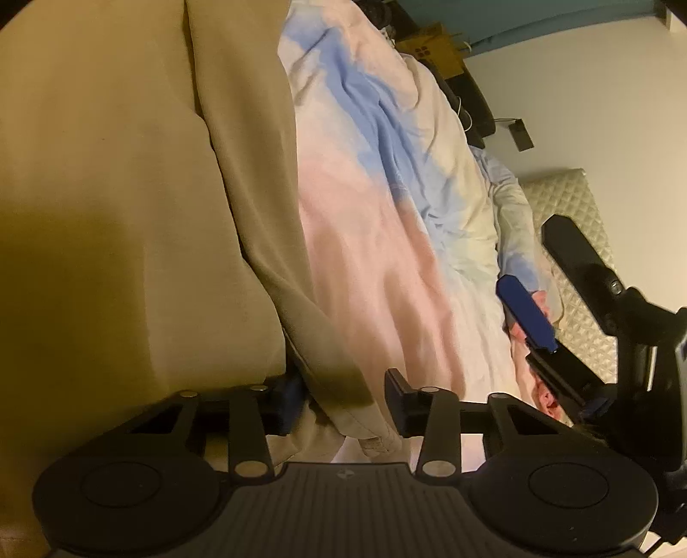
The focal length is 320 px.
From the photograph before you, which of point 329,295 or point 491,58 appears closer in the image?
point 329,295

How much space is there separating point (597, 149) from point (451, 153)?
1228mm

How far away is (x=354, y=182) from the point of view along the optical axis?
24.2 cm

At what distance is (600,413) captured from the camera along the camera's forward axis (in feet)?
0.45

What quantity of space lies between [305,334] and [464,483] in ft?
0.31

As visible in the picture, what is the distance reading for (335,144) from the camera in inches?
8.96

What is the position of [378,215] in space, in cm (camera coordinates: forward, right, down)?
(25.9, 2.6, -7.0)

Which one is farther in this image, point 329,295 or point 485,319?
point 485,319

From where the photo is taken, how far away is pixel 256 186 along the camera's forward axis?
5.13 inches

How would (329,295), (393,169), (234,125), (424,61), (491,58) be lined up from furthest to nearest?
1. (491,58)
2. (424,61)
3. (393,169)
4. (329,295)
5. (234,125)

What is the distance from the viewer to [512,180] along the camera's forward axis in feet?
3.18

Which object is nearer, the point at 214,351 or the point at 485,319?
the point at 214,351

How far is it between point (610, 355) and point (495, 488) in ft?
4.89

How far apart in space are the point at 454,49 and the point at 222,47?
1.58 meters

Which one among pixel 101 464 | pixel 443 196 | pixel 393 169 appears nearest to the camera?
pixel 101 464

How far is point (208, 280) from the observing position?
109mm

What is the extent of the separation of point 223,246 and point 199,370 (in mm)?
47

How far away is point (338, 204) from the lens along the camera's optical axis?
0.712 feet

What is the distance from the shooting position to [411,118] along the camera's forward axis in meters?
0.41

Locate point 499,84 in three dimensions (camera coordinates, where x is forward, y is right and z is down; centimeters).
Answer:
(132.6, 84.3, -118.9)

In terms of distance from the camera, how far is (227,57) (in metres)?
0.12

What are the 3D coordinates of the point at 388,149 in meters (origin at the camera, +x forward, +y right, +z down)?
(0.306, 0.043, -0.157)

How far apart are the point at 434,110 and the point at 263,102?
0.48 m
